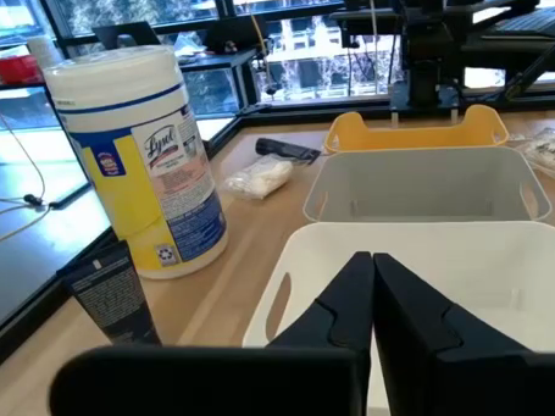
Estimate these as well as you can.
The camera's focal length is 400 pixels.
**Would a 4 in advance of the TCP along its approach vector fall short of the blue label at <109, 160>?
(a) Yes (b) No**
(a) Yes

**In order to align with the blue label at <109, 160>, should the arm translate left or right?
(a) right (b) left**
(b) left

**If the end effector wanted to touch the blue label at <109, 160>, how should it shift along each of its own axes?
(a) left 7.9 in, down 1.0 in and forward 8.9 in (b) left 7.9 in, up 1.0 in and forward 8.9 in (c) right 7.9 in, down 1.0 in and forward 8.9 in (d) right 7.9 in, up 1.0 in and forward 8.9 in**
(a) left 7.9 in, down 1.0 in and forward 8.9 in

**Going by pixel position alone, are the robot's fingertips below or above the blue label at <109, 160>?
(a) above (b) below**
(b) below

